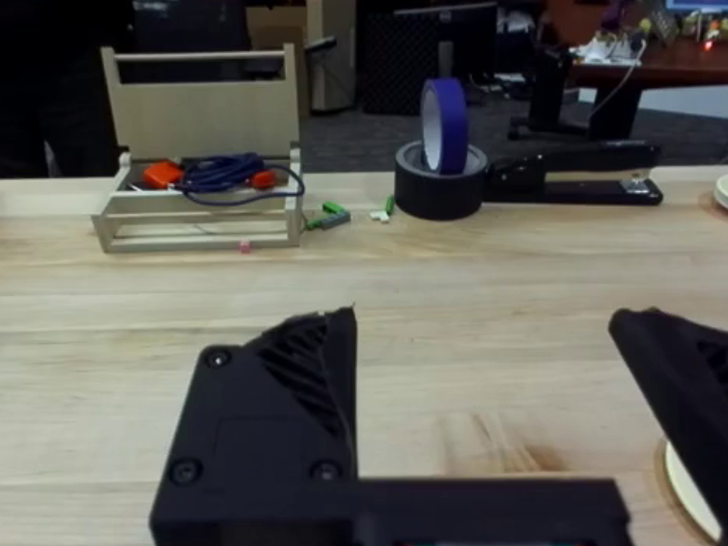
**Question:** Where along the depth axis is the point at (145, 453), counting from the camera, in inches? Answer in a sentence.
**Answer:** Looking through the camera, the point at (145, 453) is about 13.8 inches away.

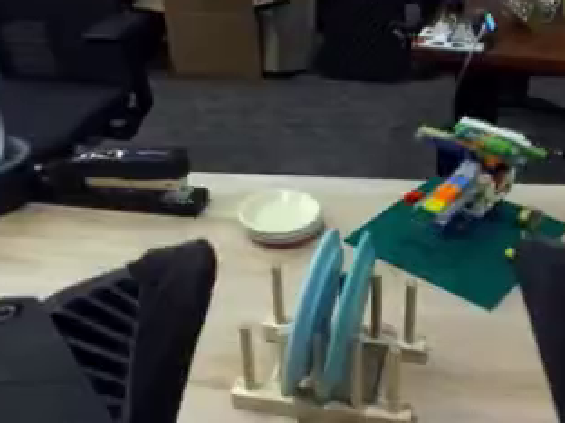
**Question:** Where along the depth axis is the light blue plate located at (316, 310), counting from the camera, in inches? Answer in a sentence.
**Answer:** Looking through the camera, the light blue plate located at (316, 310) is about 16.3 inches away.

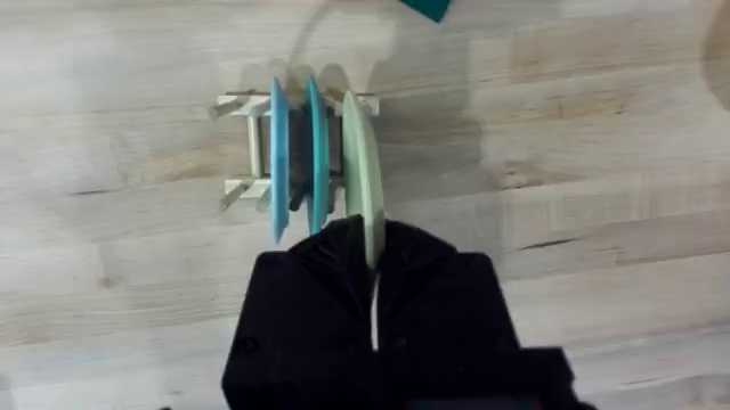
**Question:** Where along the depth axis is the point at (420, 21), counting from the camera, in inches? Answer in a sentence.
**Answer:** Looking through the camera, the point at (420, 21) is about 13.0 inches away.

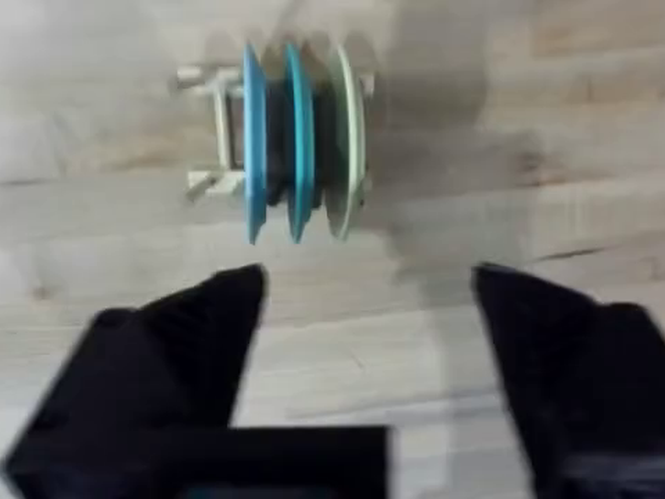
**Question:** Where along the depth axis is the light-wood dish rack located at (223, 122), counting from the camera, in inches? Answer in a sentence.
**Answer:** Looking through the camera, the light-wood dish rack located at (223, 122) is about 13.7 inches away.

